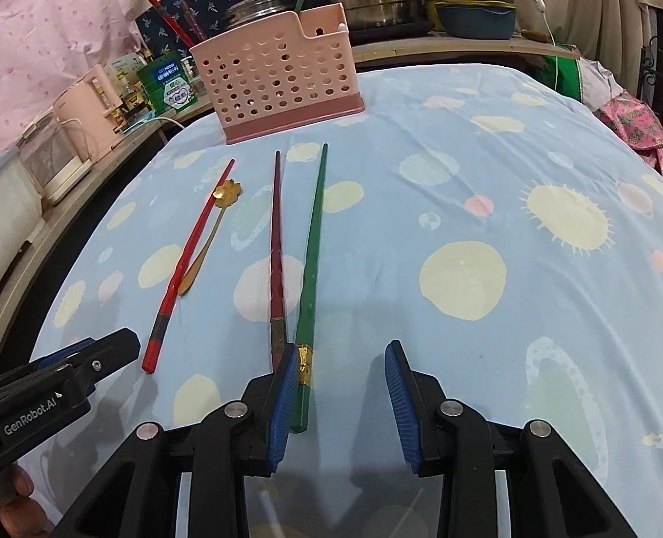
depth of the surface at [219, 110]
Tell me briefly.
Answer:
It's 13.0 inches away.
Find the distance between the cloth-covered table at pixel [535, 193] and the camera. Tell me briefly.
Answer:
Looks like 6.5 inches.
Distance from camera: which is greater, the surface at [223, 68] or the surface at [360, 398]? Tell me briefly.
Answer:
The surface at [223, 68] sits farther back.
What's farther from the viewpoint: the surface at [278, 502] or the surface at [307, 181]? Tell me briefly.
Answer:
That would be the surface at [307, 181].
For this image, determine the depth of the surface at [105, 161]. Tell me briefly.
Answer:
Around 20.2 inches.
Distance of the cloth-covered table at pixel [535, 193] relative to the surface at [360, 398]? Tell me briefly.
Answer:
It comes to 6.7 inches.
depth from camera for the surface at [240, 163]
Tell me briefly.
Answer:
Estimated at 11.7 inches.
